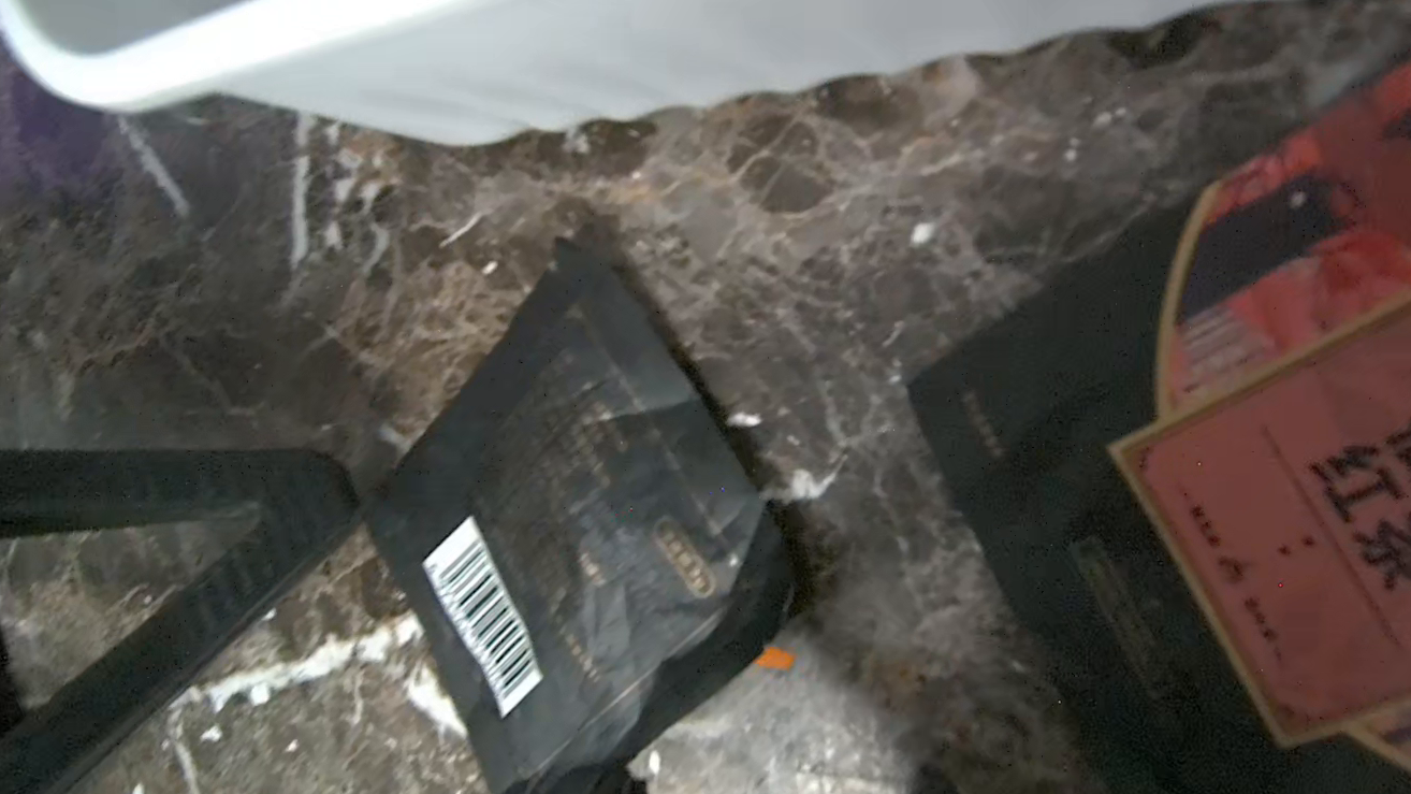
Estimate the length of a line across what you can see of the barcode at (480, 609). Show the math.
True size ≈ 3.5 cm
Endpoints: (445, 539), (524, 697)
Size in pixels = √((524 - 445)² + (697 - 539)²) = 177 px
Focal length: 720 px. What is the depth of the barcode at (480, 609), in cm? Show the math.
Depth = focal length × true size / size in pixels = 720 × 3.5 / 177 = 14.2 cm
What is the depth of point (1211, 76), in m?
0.093
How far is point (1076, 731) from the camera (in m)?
0.102
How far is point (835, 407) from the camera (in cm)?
11.7
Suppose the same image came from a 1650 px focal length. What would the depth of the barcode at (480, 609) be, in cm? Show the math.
Depth = focal length × true size / size in pixels = 1650 × 3.5 / 177 = 32.6 cm
